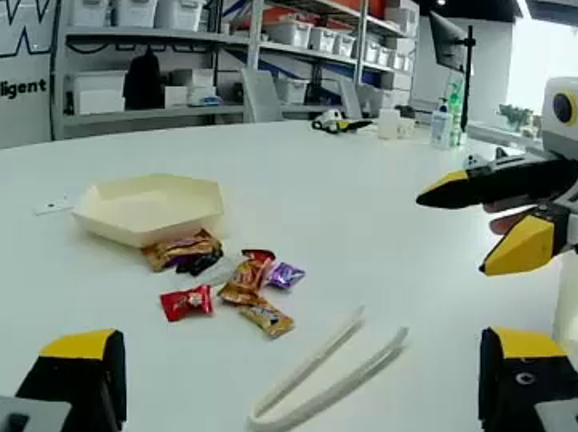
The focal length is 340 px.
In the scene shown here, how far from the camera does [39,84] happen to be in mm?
1860

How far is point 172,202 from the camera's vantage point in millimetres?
473

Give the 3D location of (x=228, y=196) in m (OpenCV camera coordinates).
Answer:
(-0.098, -0.031, 0.537)

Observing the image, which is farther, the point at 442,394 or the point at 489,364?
the point at 442,394

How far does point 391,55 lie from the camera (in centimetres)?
376.7

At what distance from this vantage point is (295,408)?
0.189m

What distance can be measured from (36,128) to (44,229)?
2344 mm

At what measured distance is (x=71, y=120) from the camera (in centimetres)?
168.8

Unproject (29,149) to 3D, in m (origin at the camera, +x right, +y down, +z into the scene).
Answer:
(-0.732, -0.165, 0.730)

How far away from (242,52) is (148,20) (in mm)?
1232

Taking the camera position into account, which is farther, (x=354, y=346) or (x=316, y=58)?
(x=316, y=58)

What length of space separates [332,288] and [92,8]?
221.9cm

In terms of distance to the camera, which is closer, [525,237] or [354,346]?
[525,237]

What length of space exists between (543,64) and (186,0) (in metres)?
4.980

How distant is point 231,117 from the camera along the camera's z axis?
282.3cm

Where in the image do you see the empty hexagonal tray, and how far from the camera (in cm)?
(151,205), 45.4 cm

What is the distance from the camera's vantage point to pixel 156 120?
8.346 feet

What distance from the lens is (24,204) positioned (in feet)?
1.370
